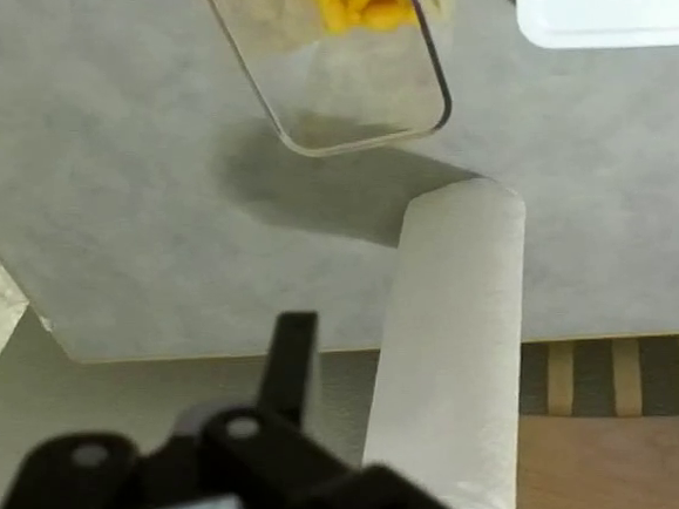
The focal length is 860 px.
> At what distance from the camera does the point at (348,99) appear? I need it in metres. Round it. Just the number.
0.64
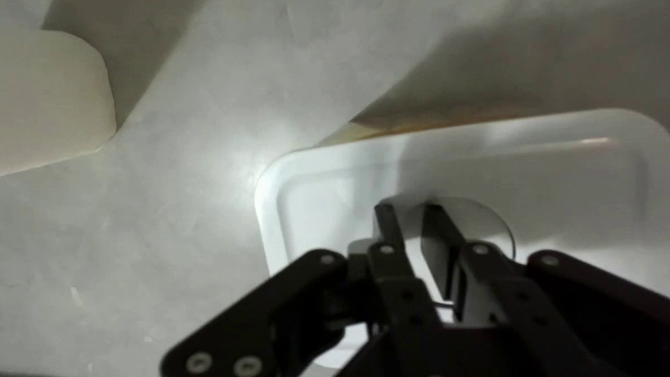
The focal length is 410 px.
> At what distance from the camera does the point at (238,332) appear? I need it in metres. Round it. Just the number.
0.09
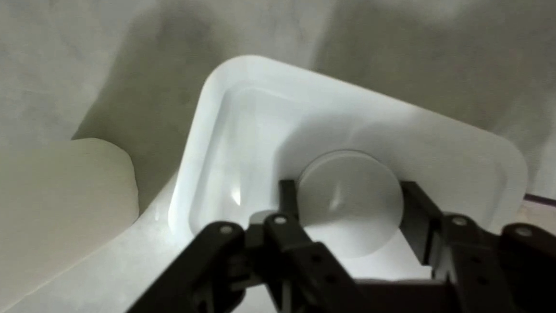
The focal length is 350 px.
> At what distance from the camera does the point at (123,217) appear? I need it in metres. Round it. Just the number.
0.34
